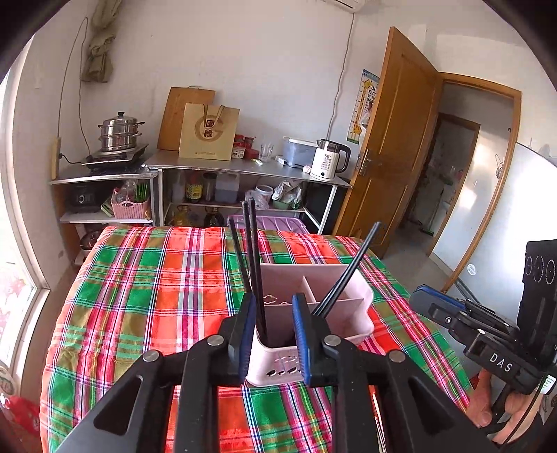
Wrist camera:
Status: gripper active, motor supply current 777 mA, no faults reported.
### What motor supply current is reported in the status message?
777 mA

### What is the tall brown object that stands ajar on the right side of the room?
A wooden door

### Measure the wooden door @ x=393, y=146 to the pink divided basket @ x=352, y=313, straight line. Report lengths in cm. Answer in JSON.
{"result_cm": 143.0}

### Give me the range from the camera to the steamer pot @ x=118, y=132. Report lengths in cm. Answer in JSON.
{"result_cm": 81.2}

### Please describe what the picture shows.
The picture shows a kitchen in which a pale pink divided basket holding several dark sticks stands on a table with a plaid covering, with black gripper fingers in the foreground and a counter bearing kitchen items behind.

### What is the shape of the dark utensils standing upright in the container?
Long and thin, like sticks

